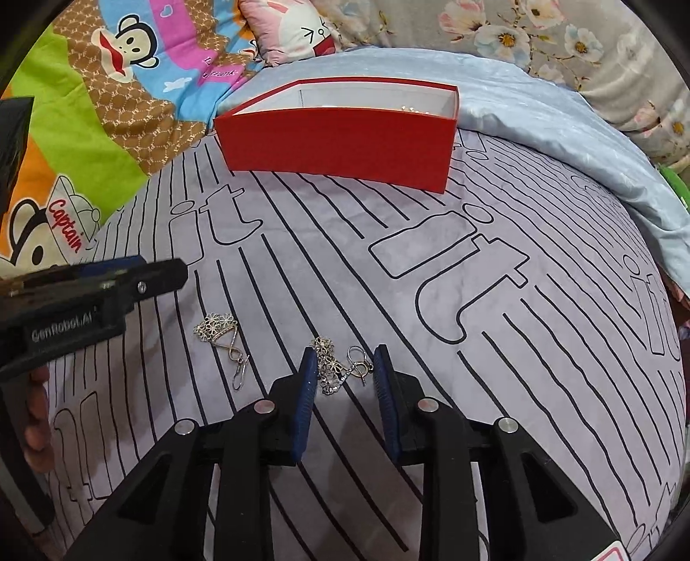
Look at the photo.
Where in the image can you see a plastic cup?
I can't tell, because I don't see any plastic cup.

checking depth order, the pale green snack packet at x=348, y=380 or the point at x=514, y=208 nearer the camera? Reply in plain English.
I don't see any pale green snack packet in this image.

Where in the image can you see the grey striped blanket?
x=496, y=367

